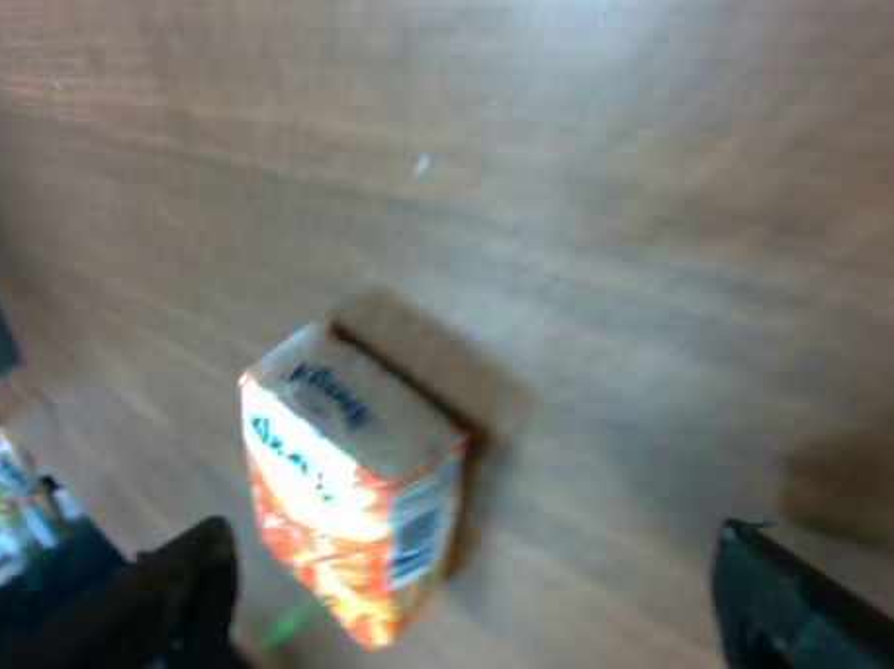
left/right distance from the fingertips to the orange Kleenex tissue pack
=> 0.025 meters left
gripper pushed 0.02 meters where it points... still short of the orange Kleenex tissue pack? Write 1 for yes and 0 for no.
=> 1
